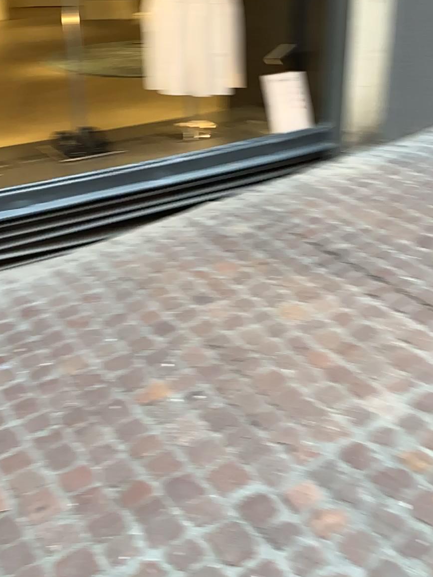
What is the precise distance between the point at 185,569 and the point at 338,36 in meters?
2.85

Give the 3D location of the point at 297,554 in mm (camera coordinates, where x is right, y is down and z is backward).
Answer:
(187, 612, -1873)

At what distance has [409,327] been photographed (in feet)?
8.68

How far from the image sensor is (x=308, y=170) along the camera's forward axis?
3937 millimetres

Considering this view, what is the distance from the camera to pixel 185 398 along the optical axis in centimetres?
243

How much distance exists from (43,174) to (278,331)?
4.72 feet

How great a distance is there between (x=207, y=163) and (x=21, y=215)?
0.97 meters

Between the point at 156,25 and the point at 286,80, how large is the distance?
2.41 feet

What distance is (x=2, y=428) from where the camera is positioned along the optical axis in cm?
235

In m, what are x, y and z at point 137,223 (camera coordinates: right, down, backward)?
(-0.36, -0.30, -3.56)

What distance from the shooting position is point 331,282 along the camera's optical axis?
2.94 meters

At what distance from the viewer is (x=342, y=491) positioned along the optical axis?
80.2 inches

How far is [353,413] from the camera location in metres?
2.30

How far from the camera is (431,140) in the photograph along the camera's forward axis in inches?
163

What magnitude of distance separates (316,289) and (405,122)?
1.74m

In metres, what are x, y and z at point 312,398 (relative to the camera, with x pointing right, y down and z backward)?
(0.28, 0.32, -2.37)

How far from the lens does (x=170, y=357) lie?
2.62 m
